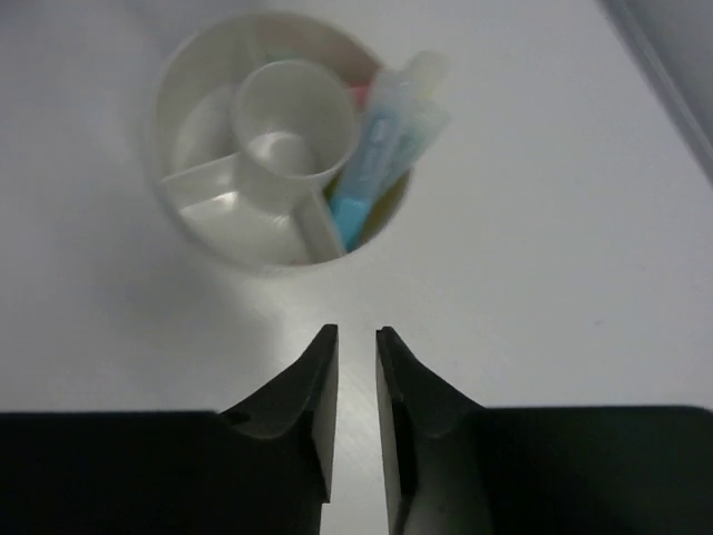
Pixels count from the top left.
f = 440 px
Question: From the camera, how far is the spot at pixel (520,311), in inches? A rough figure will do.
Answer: 15 inches

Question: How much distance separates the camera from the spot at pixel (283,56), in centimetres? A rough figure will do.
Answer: 27 centimetres

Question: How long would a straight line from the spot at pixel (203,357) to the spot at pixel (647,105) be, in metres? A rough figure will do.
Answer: 0.51 metres

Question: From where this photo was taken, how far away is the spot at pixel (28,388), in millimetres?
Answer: 275 millimetres

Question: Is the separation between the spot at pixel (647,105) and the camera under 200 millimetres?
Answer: no

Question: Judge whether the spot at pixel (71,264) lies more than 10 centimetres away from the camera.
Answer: yes

